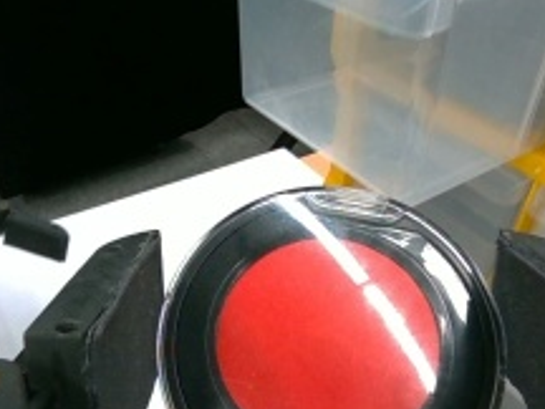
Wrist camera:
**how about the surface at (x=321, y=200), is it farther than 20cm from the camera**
no

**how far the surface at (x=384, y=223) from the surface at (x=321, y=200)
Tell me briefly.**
~1.1cm

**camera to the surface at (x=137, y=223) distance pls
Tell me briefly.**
Around 53.0cm.

